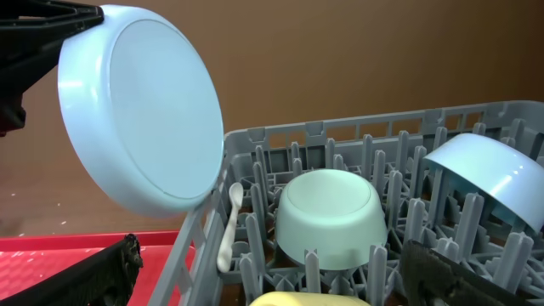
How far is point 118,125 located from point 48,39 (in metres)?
0.063

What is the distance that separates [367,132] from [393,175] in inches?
6.46

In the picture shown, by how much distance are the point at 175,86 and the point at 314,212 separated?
171 millimetres

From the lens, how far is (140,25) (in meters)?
0.213

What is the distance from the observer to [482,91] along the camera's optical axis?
1.814ft

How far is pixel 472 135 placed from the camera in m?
0.276

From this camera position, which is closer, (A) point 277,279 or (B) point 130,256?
(B) point 130,256

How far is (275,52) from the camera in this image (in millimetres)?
549

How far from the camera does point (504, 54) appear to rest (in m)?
0.521

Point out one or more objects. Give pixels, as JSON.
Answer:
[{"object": "plate", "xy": [141, 111]}]

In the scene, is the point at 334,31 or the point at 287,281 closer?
the point at 287,281

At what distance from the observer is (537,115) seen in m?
0.400

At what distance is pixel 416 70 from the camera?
1.791 ft

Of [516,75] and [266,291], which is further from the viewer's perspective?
[516,75]

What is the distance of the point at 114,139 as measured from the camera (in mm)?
179

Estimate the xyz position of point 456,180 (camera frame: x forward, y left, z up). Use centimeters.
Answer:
(31.4, -21.4, -3.3)

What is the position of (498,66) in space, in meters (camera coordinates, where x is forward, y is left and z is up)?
(0.530, -0.445, 0.166)

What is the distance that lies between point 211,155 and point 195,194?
0.172 ft
